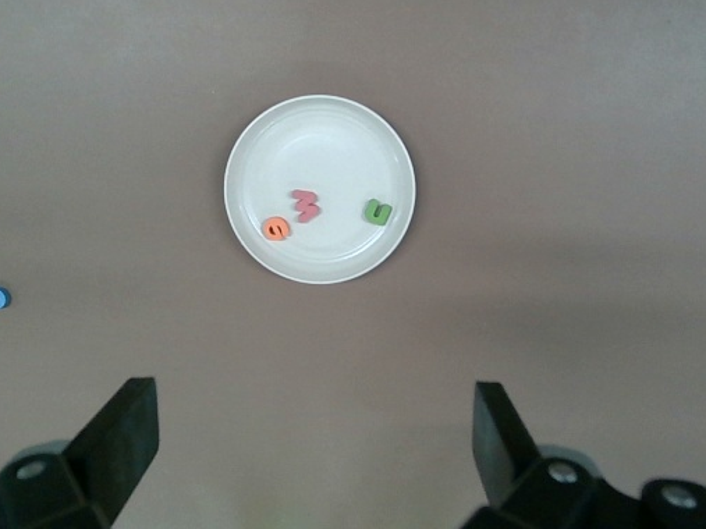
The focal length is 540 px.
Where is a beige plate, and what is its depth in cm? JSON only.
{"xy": [320, 127], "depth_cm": 56.5}
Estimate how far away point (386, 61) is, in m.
0.563
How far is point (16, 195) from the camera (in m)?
0.586
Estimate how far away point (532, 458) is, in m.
0.113
